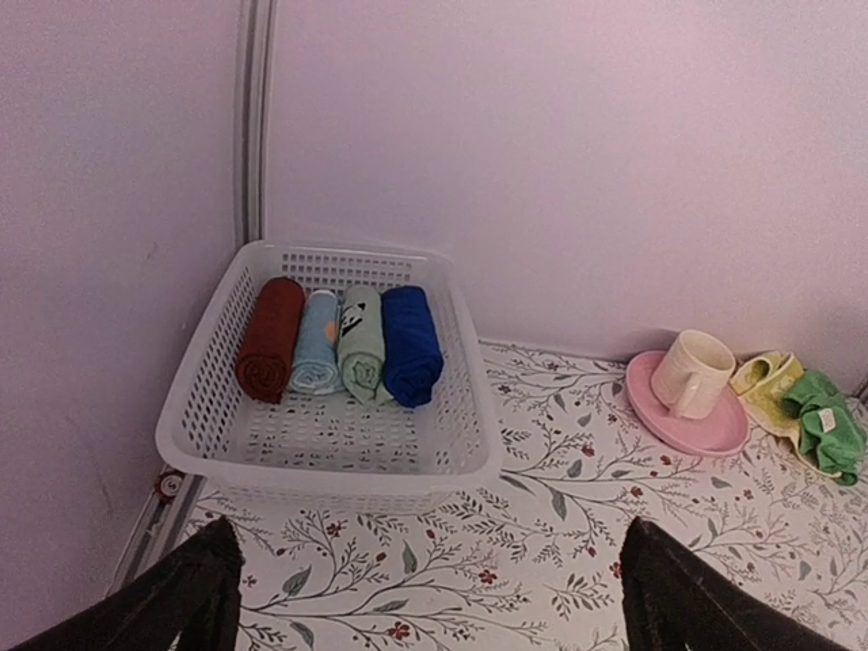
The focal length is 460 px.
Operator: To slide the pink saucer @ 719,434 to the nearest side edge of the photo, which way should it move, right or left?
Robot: right
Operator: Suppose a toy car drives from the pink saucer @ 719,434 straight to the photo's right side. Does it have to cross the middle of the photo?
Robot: no
